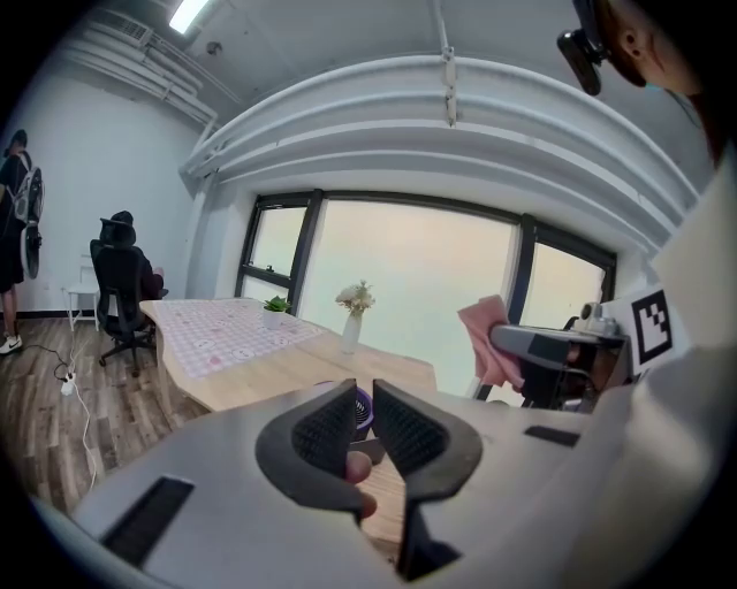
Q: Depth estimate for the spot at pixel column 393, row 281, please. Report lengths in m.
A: Looks like 1.276 m.
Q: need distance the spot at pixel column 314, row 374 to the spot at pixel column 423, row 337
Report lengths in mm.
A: Somewhere around 869 mm.
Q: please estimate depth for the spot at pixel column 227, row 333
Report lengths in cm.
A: Its depth is about 61.3 cm.
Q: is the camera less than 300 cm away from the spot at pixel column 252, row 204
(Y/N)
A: Y
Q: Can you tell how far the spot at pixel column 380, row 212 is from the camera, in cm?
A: It's roughly 131.2 cm from the lens.
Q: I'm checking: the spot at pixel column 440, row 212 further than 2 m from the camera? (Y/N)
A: N
